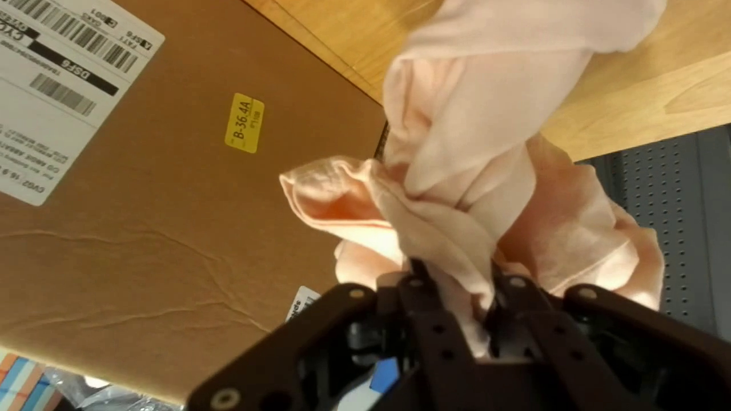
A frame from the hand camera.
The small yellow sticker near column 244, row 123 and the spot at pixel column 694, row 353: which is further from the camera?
small yellow sticker near column 244, row 123
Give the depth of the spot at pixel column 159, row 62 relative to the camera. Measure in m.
0.311
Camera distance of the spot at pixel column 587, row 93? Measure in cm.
34.5
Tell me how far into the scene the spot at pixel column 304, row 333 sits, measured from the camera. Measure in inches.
4.0
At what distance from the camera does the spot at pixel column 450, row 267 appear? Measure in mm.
141
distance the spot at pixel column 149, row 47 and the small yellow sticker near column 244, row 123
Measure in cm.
8.5
